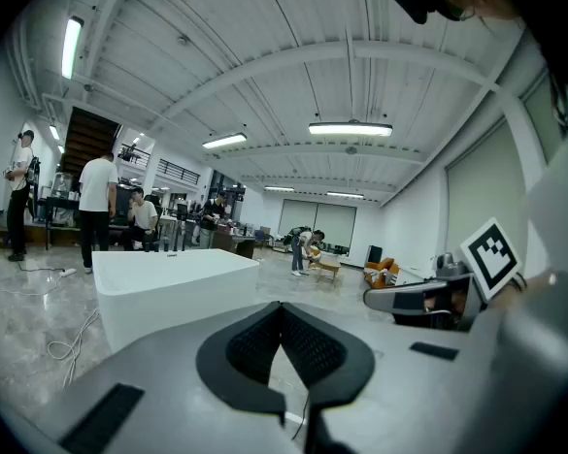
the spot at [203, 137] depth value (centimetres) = 310.8
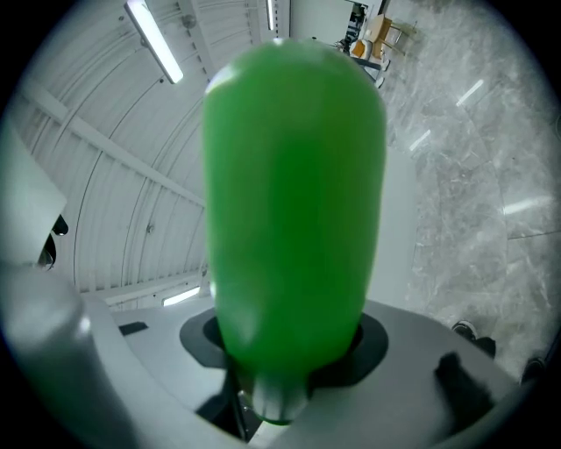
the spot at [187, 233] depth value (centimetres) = 253.3
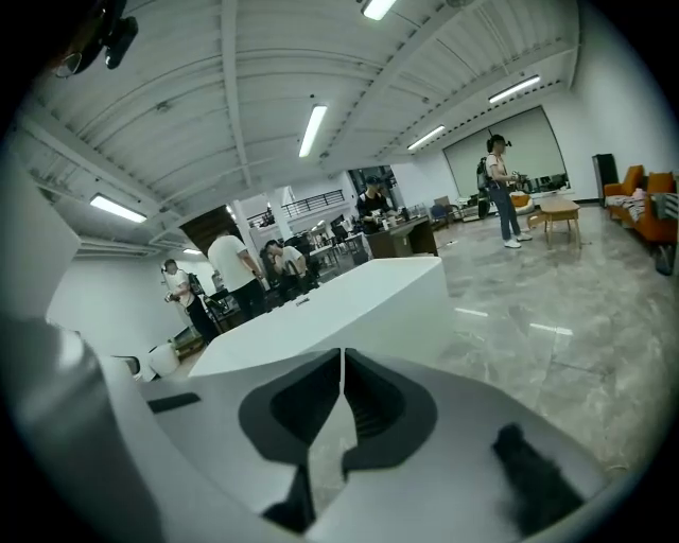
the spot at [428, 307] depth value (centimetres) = 75.6
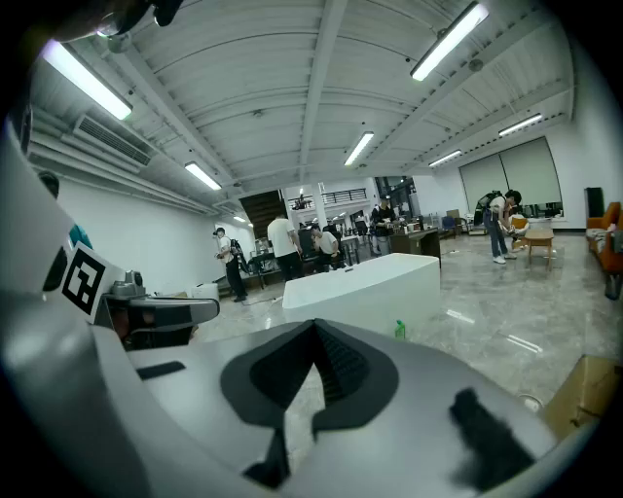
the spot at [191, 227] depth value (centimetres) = 340.6
